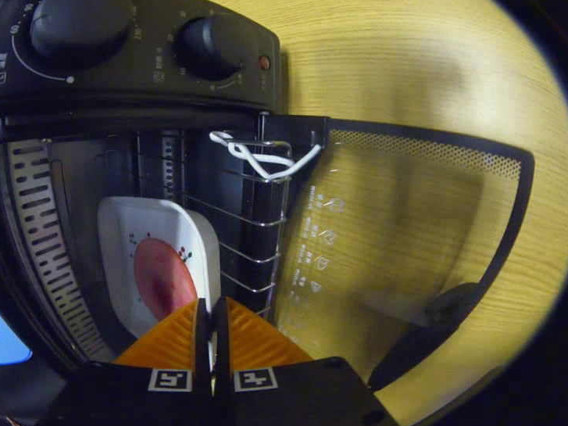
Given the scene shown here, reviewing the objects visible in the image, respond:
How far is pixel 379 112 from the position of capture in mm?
138

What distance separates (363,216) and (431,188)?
0.050m

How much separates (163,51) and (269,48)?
74mm

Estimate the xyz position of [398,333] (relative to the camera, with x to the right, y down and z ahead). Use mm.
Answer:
(96, 104, 162)

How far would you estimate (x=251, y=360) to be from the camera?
0.082 meters

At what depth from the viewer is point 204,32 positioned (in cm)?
7.5

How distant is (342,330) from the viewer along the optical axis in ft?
0.621

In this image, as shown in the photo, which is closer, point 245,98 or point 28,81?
point 28,81

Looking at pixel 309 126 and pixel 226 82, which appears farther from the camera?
pixel 309 126

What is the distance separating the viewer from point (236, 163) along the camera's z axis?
16.4 centimetres

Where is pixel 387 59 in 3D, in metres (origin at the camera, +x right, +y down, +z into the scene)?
(0.072, -0.101, 0.120)

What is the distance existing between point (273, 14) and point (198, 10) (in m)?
0.098

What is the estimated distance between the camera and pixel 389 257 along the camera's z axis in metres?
0.158

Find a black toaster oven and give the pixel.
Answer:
(114,140)

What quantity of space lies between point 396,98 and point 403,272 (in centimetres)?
12.2

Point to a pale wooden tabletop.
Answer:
(396, 23)

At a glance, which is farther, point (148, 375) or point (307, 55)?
point (307, 55)

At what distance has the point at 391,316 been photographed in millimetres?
164

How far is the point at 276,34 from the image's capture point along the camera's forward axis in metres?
0.148
